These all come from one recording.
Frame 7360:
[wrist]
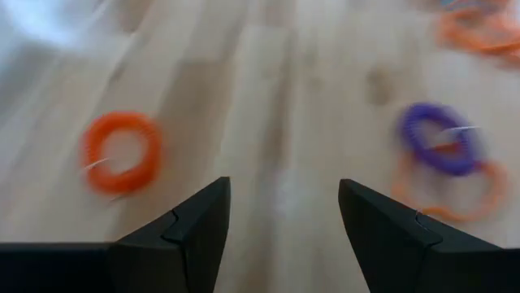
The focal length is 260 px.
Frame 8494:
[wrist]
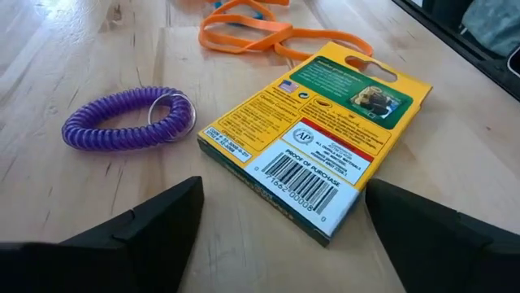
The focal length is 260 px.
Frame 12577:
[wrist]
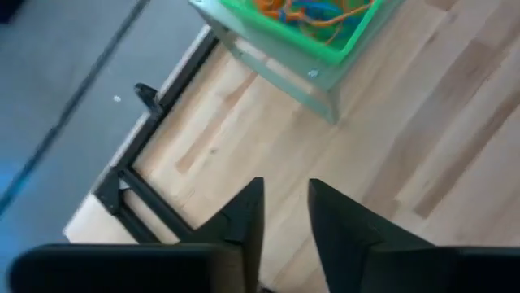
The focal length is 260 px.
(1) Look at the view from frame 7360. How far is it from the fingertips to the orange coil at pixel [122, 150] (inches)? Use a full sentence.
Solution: From the fingertips, the distance to the orange coil at pixel [122, 150] comes to 4.3 inches.
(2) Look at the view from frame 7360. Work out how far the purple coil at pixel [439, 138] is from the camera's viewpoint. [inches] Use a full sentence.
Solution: The distance from the camera to the purple coil at pixel [439, 138] comes out to 6.6 inches.
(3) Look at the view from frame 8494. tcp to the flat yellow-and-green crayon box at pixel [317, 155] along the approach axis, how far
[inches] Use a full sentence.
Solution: Projected onto the approach axis, the distance from the fingertips to the flat yellow-and-green crayon box at pixel [317, 155] comes to 0.5 inches.
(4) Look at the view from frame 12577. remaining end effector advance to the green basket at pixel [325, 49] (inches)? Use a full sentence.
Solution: The approach depth from the fingertips to the green basket at pixel [325, 49] is about 5.9 inches.
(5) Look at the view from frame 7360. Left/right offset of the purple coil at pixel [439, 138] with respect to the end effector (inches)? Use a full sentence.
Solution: The sideways correction needed to align the end effector with the purple coil at pixel [439, 138] is 4.1 inches right.
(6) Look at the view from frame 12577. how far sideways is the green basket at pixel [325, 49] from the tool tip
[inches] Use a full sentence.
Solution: The lateral offset of the green basket at pixel [325, 49] from the gripper fingertips is 1.8 inches right.
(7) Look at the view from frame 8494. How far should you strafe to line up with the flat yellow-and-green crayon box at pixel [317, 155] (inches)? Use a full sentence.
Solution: Lining my fingers up with the flat yellow-and-green crayon box at pixel [317, 155] takes a sideways move of 0.6 inches right.
